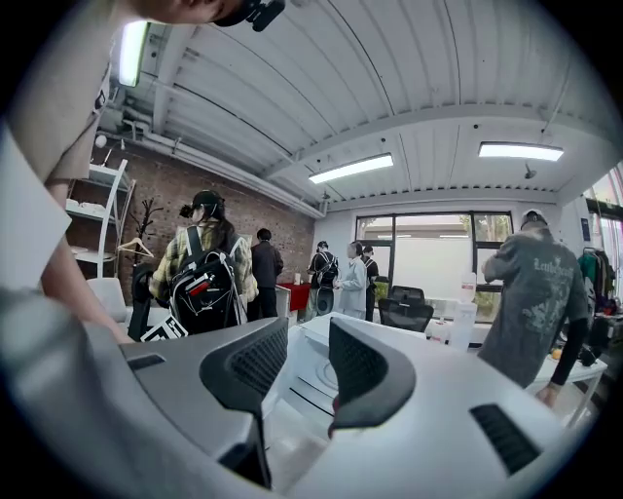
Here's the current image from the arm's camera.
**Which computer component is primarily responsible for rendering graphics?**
The graphics processing unit (GPU)

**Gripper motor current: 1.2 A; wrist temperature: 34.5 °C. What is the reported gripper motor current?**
1.2 A

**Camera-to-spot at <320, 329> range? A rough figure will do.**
0.5 meters

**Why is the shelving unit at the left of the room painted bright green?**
The shelving unit at the left is white, not bright green.

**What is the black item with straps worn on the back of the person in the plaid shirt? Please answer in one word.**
Backpack

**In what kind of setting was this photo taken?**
It was taken in an indoor room with a brick wall, large windows and several people.

